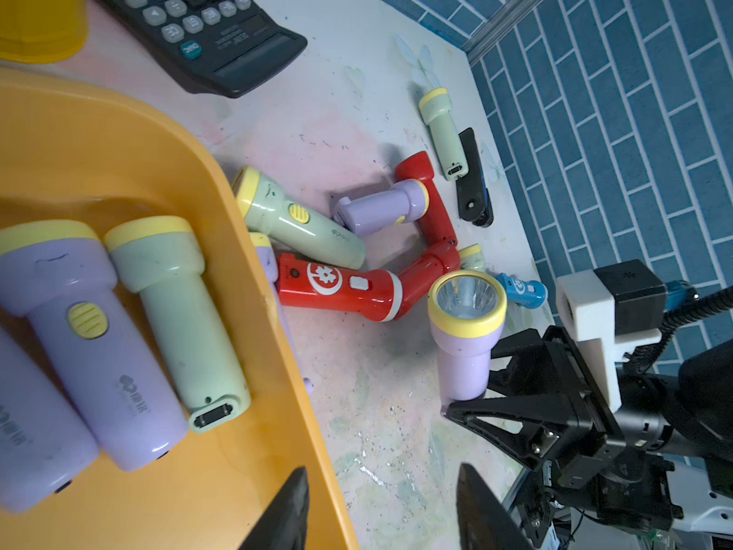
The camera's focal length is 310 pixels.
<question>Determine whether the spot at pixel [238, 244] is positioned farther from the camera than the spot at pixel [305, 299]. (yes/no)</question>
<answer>No.</answer>
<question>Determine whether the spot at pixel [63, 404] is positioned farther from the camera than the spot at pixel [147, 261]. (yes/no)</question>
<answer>No.</answer>
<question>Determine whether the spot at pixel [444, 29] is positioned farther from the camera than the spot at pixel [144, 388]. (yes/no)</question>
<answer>Yes.</answer>
